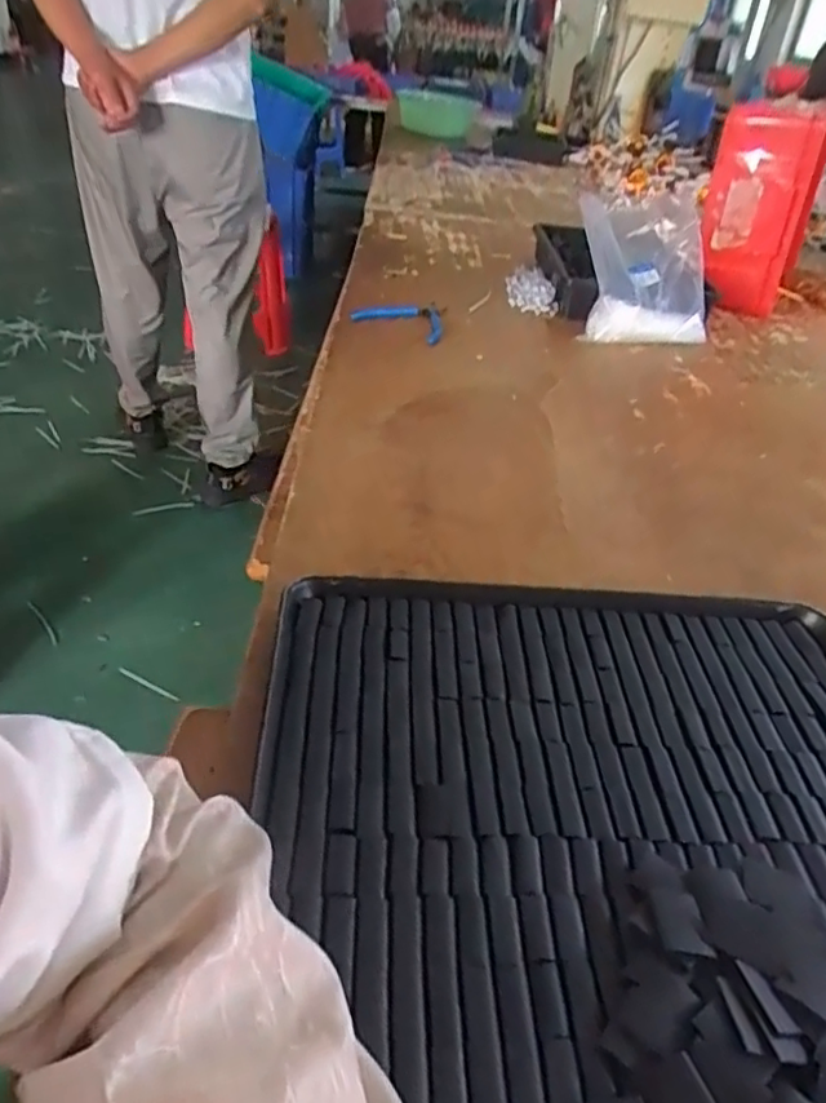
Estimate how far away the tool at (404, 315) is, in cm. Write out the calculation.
Edge pixels: (354, 311), (441, 338)
Actual size across the view ~ 13.0 cm
Size in pixels = sqrt((441 - 354)**2 + (338 - 311)**2) = 91 px
Focal length ~ 770 px
Distance = focal length * actual size / size in pixels = 770 * 13.0 / 91 = 110.0 cm
